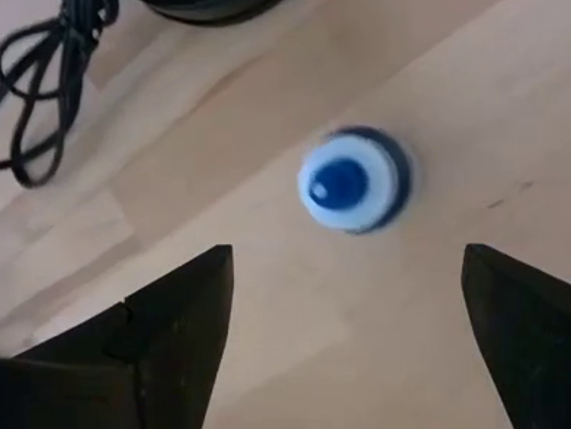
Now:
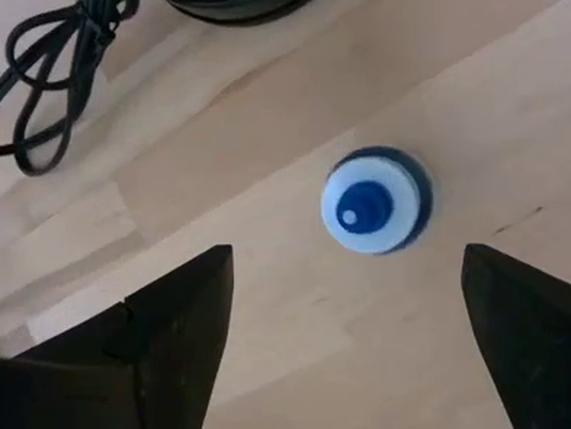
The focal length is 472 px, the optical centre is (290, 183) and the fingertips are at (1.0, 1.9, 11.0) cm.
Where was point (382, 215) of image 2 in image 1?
[356, 190]
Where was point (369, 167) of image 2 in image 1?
[344, 146]
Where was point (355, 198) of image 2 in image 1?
[327, 174]
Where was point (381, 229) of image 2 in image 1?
[357, 204]
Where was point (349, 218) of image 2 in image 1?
[320, 192]
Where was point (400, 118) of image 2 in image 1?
[382, 103]
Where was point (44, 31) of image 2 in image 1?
[29, 43]
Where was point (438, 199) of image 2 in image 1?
[420, 178]
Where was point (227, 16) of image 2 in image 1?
[207, 17]
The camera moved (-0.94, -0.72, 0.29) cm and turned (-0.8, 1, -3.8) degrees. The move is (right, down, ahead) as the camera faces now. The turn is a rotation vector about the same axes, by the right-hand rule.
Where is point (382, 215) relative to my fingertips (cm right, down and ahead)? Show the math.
In image 1: (356, 190)
Lens distortion: small
Corrected for the turn = (356, 190) rotated by (0.8, -1, 3.8) degrees = (347, 187)
Disparity in x = 347 - 382 = -35 px
Pixels from centre = 347 - 290 = 57 px
Depth = (focal length · move right - pixels from centre · move ahead) / disparity = (472 · (-0.94) - 57 · 0.29) / (-35) = (-443.68 - 16.53) / (-35) = -460.21 / (-35) = 13.1 cm
Right of the camera = (x - centre x) · depth / focal length = (382 - 290) · 13.1 / 472 = 2.6 cm
Down from the camera = (y - centre y) · depth / focal length = (215 - 183) · 13.1 / 472 = 0.9 cm
Offset = (right, down, depth) - fingertips = (2.6, 0.9, 13.1) - (1.0, 1.9, 11.0) = (1.6, -1.0, 2.1) cm
Would closing now pinch that exact spot? no
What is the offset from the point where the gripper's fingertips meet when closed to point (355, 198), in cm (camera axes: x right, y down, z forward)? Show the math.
In image 1: (327, 174)
Lens distortion: small
Corrected for the turn = (327, 174) rotated by (0.8, -1, 3.8) degrees = (319, 170)
Disparity in x = 319 - 355 = -36 px
Pixels from centre = 319 - 290 = 29 px
Depth = (focal length · move right - pixels from centre · move ahead) / disparity = (472 · (-0.94) - 29 · 0.29) / (-36) = (-443.68 - 8.41) / (-36) = -452.09 / (-36) = 12.6 cm
Right of the camera = (x - centre x) · depth / focal length = (355 - 290) · 12.6 / 472 = 1.7 cm
Down from the camera = (y - centre y) · depth / focal length = (198 - 183) · 12.6 / 472 = 0.4 cm
Offset = (right, down, depth) - fingertips = (1.7, 0.4, 12.6) - (1.0, 1.9, 11.0) = (0.7, -1.5, 1.6) cm
Would closing now pinch that exact spot? no
